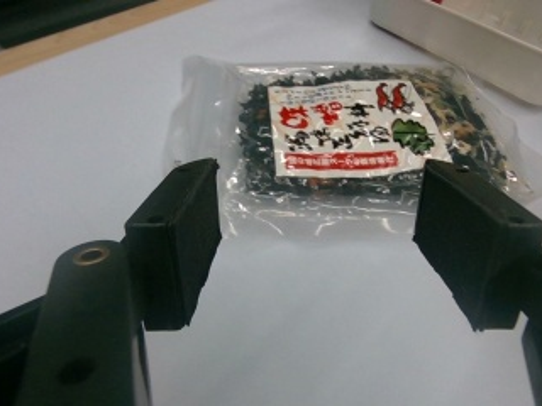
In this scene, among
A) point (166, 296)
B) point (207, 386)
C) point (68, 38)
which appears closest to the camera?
point (166, 296)

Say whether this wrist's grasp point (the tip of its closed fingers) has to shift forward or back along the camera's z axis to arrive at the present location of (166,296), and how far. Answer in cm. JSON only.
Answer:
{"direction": "back", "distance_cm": 2.7}

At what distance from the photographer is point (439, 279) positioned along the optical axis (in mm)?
218

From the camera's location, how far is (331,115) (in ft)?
0.90

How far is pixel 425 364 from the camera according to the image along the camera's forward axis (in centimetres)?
18.9

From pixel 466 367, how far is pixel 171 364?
15.4cm

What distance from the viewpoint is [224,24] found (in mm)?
392

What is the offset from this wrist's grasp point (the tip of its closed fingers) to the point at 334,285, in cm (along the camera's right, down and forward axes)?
(2.6, 5.3, 10.8)

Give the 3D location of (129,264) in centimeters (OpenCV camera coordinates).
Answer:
(-2.8, 1.2, 7.4)

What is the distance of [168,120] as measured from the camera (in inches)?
11.77

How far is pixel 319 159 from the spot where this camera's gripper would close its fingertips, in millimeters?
147

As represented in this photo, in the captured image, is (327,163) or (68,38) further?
(68,38)

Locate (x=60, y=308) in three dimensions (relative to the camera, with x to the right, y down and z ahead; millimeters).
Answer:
(-34, 17, 61)

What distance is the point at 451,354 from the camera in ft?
0.63

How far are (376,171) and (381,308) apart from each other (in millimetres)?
92

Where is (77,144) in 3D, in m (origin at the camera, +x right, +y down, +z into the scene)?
(-0.143, -0.043, 0.282)

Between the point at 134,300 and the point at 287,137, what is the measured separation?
20.7cm

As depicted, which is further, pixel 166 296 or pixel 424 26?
pixel 424 26

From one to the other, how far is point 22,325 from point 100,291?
0.058 feet

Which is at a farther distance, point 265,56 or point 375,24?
point 375,24

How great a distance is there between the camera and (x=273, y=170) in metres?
0.24

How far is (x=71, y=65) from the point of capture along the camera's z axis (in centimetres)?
34.2

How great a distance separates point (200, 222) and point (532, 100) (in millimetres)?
350

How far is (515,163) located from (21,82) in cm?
40.3

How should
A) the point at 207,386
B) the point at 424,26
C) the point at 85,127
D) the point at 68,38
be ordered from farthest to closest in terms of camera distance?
the point at 68,38 > the point at 424,26 > the point at 85,127 > the point at 207,386

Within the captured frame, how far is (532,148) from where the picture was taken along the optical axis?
0.29 metres

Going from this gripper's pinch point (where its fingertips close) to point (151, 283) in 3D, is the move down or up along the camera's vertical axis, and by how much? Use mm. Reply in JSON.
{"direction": "down", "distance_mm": 21}
